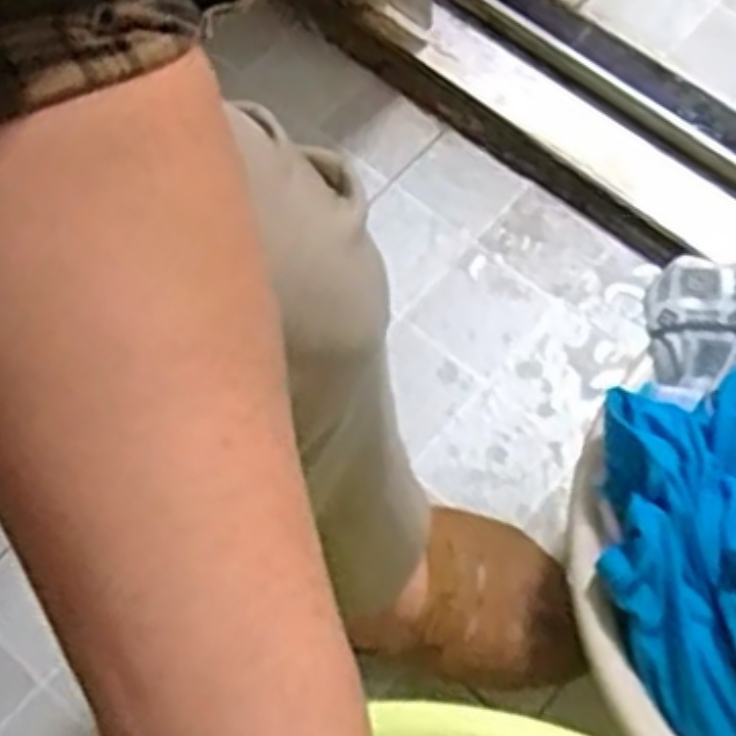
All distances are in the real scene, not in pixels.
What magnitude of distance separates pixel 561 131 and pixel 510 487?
25.0 cm

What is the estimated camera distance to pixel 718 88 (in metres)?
0.869

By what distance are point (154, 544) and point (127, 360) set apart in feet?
0.126

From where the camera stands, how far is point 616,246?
83.8cm

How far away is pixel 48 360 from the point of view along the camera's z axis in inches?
10.65

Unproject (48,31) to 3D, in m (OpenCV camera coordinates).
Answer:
(-0.071, -0.075, 0.277)

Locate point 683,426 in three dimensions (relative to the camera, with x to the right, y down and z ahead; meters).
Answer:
(0.163, 0.029, 0.634)

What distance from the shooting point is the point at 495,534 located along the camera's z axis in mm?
723

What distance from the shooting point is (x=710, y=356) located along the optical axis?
671mm

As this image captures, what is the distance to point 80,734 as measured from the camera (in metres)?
0.741

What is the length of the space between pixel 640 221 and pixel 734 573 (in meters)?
0.307

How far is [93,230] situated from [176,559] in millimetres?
71

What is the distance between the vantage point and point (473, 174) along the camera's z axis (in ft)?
2.852

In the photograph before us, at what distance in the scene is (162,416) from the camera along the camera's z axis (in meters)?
0.268

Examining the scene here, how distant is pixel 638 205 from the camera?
81.9 cm

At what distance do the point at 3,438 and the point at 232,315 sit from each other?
5.5 centimetres

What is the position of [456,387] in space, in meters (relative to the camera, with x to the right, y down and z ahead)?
(0.058, 0.011, 0.807)
